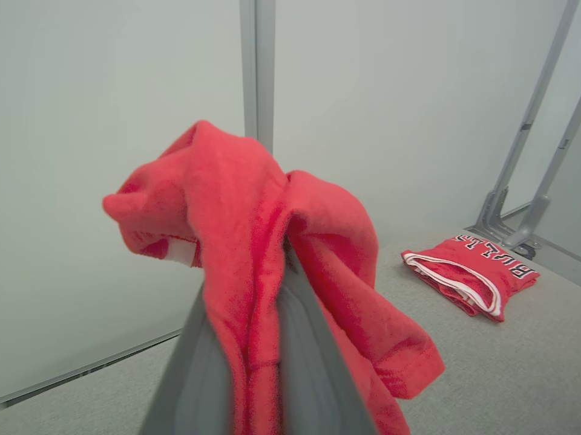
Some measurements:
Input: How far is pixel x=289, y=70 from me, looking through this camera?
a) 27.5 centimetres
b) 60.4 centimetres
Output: b
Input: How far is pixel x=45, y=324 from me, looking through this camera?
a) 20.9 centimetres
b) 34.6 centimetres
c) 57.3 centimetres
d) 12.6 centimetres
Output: c
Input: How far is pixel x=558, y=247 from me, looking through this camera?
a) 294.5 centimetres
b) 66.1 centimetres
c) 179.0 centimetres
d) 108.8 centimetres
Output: d
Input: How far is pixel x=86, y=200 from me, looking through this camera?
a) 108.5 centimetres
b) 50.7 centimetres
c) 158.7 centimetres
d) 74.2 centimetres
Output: b
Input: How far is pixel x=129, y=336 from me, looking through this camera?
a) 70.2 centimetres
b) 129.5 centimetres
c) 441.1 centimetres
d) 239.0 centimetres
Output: a
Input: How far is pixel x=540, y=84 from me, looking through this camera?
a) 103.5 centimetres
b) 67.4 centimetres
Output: a
